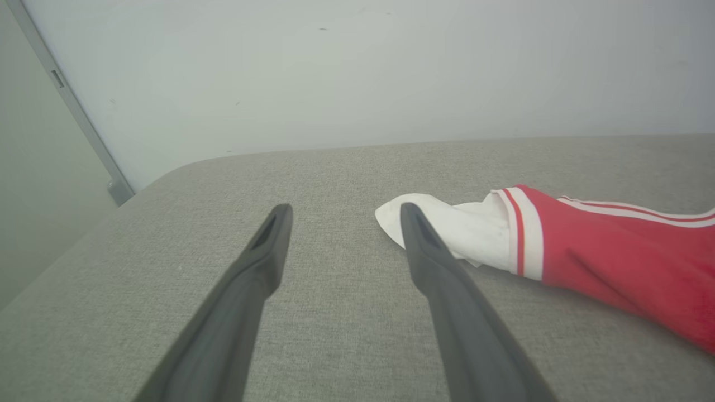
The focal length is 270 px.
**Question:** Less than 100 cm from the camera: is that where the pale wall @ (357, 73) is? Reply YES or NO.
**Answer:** YES.

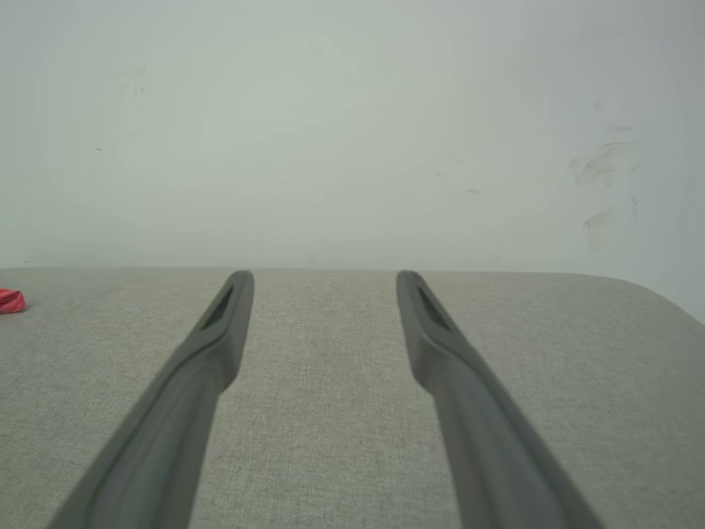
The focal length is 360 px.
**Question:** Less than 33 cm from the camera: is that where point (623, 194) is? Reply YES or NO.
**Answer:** NO.

